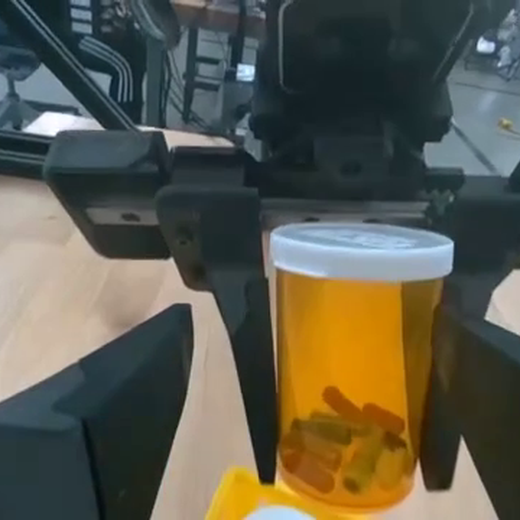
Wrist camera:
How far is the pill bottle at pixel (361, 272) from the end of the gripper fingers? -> Approx. 0.8 inches
